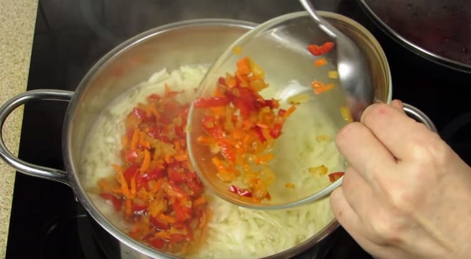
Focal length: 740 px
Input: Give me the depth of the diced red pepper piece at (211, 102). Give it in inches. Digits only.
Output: 24.9
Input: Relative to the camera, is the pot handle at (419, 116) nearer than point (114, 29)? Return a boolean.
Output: true
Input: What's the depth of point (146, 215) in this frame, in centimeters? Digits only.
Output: 60.9
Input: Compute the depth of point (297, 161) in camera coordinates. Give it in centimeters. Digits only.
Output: 65.7
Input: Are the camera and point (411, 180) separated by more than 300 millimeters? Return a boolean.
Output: true
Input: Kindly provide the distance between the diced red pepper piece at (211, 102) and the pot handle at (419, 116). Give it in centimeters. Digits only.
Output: 17.4
